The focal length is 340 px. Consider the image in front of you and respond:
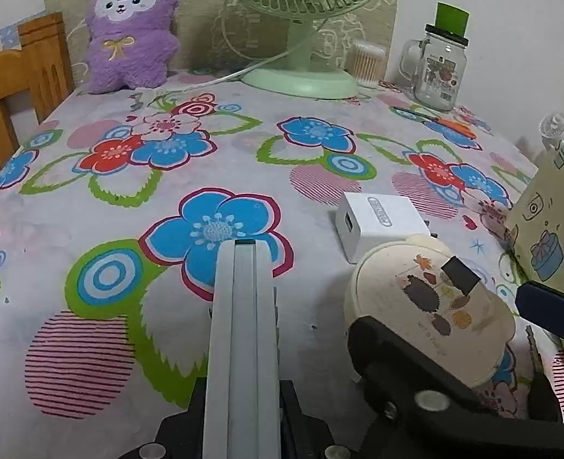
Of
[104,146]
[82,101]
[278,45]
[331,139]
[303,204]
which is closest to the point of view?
[303,204]

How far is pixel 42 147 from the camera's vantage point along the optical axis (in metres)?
0.281

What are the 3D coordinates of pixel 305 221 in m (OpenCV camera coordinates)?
(0.015, -0.005, 0.213)

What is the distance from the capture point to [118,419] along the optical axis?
10.6cm

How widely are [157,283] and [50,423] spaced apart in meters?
0.087

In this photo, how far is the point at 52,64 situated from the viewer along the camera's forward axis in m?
0.405

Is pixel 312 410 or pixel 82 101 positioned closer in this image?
pixel 312 410

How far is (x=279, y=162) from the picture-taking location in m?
0.268

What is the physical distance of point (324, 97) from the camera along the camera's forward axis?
1.400ft

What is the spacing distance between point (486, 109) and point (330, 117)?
549 mm

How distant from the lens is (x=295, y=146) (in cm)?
29.6

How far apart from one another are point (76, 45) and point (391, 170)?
1.714 feet

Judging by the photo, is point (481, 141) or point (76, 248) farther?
point (481, 141)

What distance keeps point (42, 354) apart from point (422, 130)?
0.443 metres

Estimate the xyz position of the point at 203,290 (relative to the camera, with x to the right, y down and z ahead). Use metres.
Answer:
(-0.039, 0.030, 0.161)

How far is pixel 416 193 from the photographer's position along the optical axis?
0.263 metres

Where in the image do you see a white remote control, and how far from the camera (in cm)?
(241, 412), 7.5 cm

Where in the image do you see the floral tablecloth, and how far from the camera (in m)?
(105, 258), 0.171 m

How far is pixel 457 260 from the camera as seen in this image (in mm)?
147
